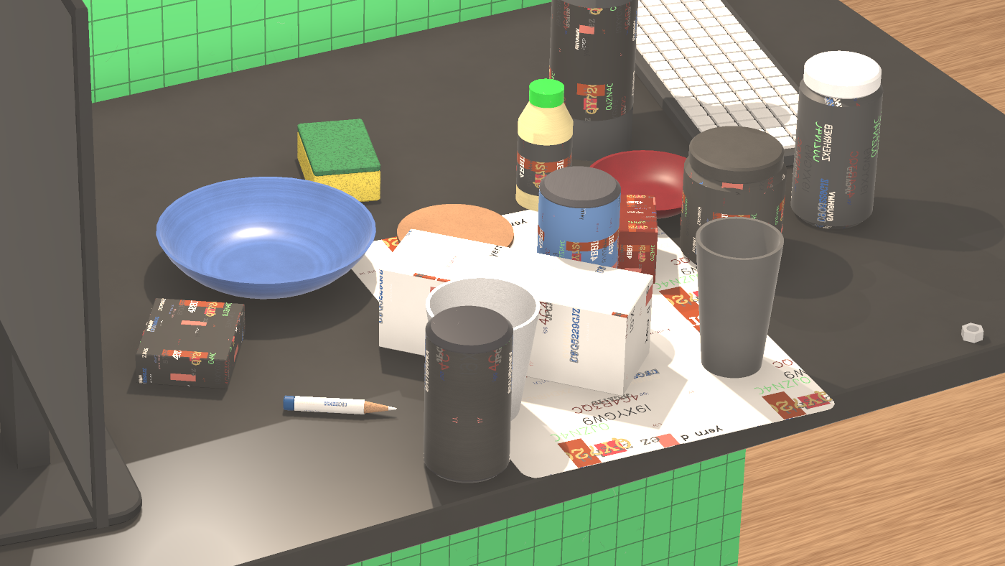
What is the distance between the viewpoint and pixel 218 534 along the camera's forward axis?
2542 millimetres

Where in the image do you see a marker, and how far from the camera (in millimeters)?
[332, 405], 2684 millimeters

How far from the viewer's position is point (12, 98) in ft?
7.650

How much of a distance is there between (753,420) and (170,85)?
751 mm

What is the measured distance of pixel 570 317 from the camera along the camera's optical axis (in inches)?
106.37

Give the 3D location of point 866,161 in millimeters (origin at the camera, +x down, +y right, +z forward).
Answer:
(-103, 311, 2937)

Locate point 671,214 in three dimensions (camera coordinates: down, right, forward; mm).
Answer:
(-59, 145, 2950)

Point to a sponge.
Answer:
(340, 157)

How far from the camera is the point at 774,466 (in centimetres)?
423.5

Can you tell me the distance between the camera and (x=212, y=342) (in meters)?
2.725

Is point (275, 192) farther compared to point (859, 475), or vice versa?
point (859, 475)

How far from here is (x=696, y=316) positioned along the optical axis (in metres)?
2.832

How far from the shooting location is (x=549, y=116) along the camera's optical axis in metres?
2.941

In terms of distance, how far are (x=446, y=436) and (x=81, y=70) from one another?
1.857 ft

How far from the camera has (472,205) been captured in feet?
9.804

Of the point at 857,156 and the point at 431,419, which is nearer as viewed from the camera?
the point at 431,419

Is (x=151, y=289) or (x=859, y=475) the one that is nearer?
(x=151, y=289)

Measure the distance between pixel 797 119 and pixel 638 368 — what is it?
12.44 inches

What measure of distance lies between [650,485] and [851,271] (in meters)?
0.852
